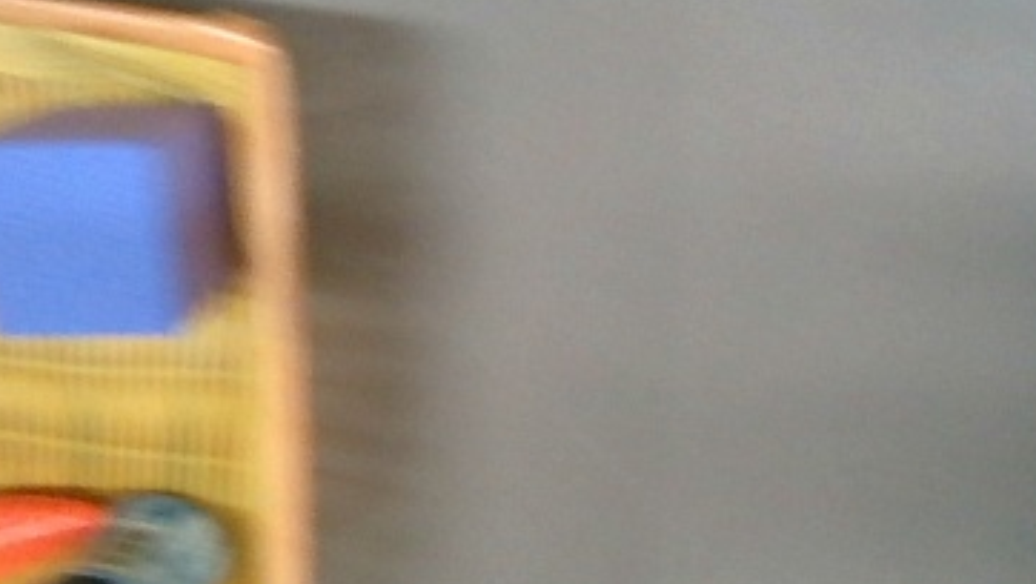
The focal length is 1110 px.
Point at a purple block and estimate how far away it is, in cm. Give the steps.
Pixel: (90, 210)
Edge pixels: (78, 111), (99, 333)
Apparent size = sqrt((99 - 78)**2 + (333 - 111)**2) = 223 px
Physical size ~ 6.9 cm
Depth = focal length * physical size / apparent size = 1110 * 6.9 / 223 = 34.3 cm
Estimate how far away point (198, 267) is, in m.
0.342
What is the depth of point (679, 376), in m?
0.417
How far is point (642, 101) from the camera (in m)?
0.384
